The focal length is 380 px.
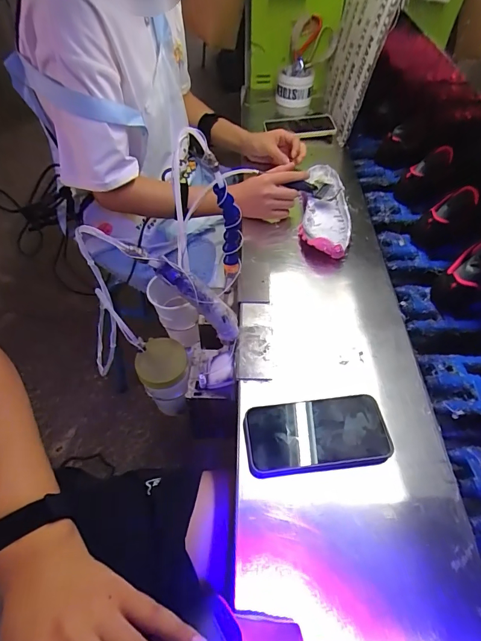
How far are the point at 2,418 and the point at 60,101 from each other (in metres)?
0.494

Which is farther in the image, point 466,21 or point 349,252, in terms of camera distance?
point 466,21

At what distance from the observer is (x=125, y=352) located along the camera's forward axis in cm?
137.6

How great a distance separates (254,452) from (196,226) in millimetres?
577

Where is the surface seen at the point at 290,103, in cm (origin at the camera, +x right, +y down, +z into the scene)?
(13.8, -60.2, 105.6)

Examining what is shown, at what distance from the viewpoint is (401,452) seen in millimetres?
447

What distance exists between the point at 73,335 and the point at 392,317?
4.179 feet

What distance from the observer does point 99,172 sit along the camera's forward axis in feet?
2.043

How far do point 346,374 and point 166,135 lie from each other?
566mm

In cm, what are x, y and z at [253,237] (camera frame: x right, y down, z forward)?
(2.5, -16.2, 74.3)

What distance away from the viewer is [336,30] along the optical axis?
0.919 metres

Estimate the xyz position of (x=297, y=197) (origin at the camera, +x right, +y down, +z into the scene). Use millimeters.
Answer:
(105, -227, 704)

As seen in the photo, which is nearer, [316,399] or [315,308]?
[316,399]

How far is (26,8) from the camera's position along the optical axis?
0.562m

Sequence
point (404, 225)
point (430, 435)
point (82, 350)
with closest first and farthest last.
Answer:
point (430, 435) < point (404, 225) < point (82, 350)

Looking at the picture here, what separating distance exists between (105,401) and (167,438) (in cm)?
26.5

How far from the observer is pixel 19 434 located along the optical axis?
35.2 centimetres

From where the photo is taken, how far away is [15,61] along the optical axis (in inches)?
24.36

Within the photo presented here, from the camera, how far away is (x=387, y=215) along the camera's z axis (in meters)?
0.805

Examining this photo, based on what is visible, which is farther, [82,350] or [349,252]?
[82,350]

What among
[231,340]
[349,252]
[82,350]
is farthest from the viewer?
[82,350]

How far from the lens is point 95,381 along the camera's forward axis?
1433 millimetres

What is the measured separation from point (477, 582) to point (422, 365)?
27.6 cm
